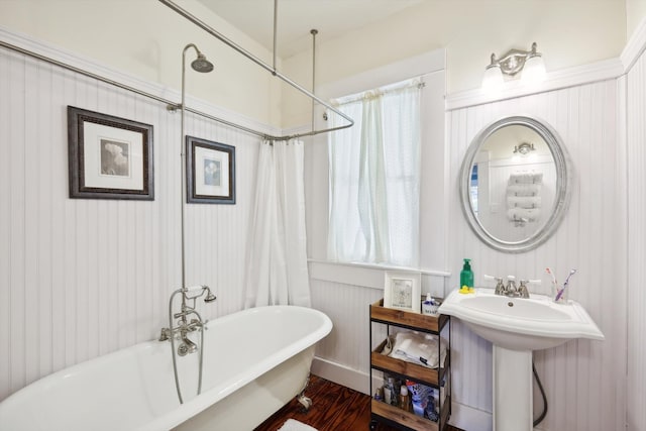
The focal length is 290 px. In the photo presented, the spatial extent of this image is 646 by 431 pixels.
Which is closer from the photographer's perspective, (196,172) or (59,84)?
(59,84)

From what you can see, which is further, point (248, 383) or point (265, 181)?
point (265, 181)

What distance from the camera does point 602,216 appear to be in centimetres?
152

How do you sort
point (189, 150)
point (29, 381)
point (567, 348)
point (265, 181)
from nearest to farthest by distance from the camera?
point (29, 381) < point (567, 348) < point (189, 150) < point (265, 181)

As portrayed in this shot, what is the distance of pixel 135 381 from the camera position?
5.12 ft

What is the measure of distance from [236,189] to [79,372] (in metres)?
1.42

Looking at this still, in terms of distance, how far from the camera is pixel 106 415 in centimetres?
141

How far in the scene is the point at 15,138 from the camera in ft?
4.25

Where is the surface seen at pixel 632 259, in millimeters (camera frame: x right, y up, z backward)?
(1480, -212, -1402)

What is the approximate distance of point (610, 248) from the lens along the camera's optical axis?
1506 millimetres

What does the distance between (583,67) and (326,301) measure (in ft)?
7.27

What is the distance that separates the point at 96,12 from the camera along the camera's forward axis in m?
1.54

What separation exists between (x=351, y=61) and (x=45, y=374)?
2.68m

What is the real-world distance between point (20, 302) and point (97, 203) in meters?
0.54

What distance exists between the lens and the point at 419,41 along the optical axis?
2.04 metres

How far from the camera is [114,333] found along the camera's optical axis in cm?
161

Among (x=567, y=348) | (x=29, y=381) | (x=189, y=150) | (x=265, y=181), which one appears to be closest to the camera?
(x=29, y=381)

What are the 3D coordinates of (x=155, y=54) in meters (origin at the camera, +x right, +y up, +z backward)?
(-1.03, 0.99, -1.80)

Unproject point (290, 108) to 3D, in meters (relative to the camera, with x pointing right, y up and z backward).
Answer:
(-0.30, 0.98, -2.68)

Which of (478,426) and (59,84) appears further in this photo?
(478,426)

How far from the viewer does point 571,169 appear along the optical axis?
1.59 m

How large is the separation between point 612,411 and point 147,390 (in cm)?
243

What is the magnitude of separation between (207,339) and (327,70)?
2.25m
